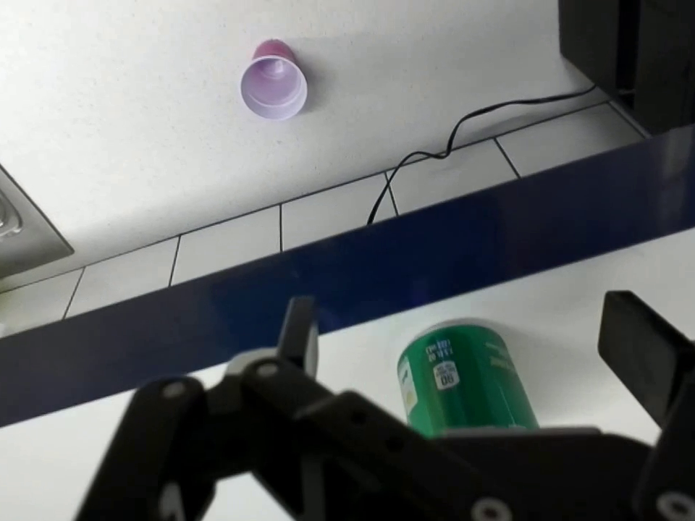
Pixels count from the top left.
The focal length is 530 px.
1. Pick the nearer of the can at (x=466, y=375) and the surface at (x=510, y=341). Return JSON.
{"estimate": "can at (x=466, y=375)"}
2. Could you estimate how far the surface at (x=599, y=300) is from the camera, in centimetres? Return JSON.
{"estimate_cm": 26.0}
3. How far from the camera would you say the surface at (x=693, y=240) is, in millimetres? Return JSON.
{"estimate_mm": 243}
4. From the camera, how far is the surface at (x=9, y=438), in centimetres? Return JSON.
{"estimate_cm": 28.3}
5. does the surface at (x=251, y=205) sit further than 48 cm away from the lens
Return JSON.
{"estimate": true}
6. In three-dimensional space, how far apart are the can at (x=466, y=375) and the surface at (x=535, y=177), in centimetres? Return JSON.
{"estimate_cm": 13.0}
